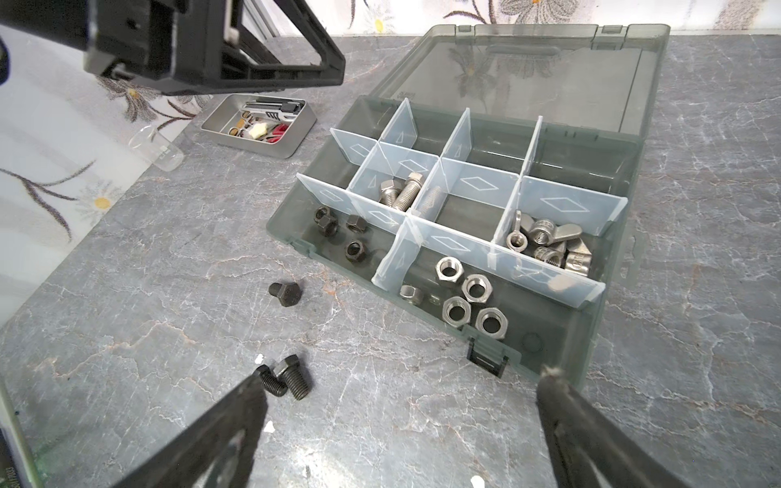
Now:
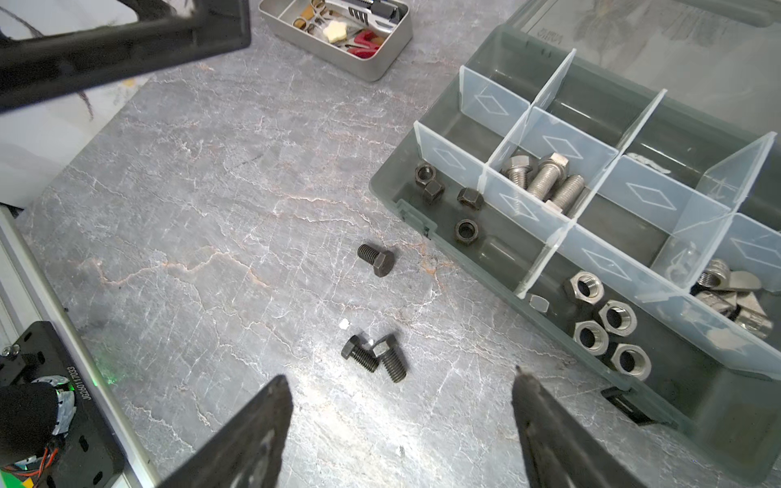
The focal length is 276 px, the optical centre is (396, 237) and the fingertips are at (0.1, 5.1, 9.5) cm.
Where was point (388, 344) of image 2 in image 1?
[287, 363]
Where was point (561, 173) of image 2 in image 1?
[420, 186]
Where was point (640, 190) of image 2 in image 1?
[471, 182]
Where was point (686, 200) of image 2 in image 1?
[499, 179]
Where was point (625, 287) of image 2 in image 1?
[479, 261]
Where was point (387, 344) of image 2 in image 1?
[287, 363]
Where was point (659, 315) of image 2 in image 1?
[511, 277]
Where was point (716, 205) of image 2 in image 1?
[511, 175]
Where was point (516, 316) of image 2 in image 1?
[402, 312]
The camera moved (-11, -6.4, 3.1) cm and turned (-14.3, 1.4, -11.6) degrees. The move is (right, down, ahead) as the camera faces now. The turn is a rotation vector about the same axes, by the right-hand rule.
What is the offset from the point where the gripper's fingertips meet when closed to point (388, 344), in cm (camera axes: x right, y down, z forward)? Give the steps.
Match in image 1: (287, 363)
Lens distortion: small
Without the rotation = (287, 363) rotated by (14.3, -1.4, 11.6) degrees = (272, 265)
Parallax in x = 272 − 388 = -116 px
Pixels from centre = 272 − 396 = -124 px
Depth = (focal length × move right − pixels from centre × move ahead) / parallax = (276 × (-11) − (-124) × 3.1) / (-116) = (-3036 − (-384.4)) / (-116) = -2651.6 / (-116) = 22.9 cm
Right of the camera ≈ -0.7 cm
Down from the camera ≈ 8.3 cm
Offset = (right, down, depth) − fingertips = (-0.7, 8.3, 22.9) − (0.1, 5.1, 9.5) = (-0.8, 3.2, 13.4) cm
Between the fingers? no
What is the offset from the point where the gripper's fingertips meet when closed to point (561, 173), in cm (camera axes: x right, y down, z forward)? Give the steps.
Match in image 1: (420, 186)
Lens distortion: small
Without the rotation = (420, 186) rotated by (14.3, -1.4, 11.6) degrees = (433, 116)
Parallax in x = 433 − 561 = -128 px
Pixels from centre = 433 − 396 = 37 px
Depth = (focal length × move right − pixels from centre × move ahead) / parallax = (276 × (-11) − 37 × 3.1) / (-128) = (-3036 − 114.7) / (-128) = -3150.7 / (-128) = 24.6 cm
Right of the camera ≈ 14.7 cm
Down from the camera ≈ -5.3 cm
Offset = (right, down, depth) − fingertips = (14.7, -5.3, 24.6) − (0.1, 5.1, 9.5) = (14.6, -10.4, 15.1) cm
Between the fingers? no
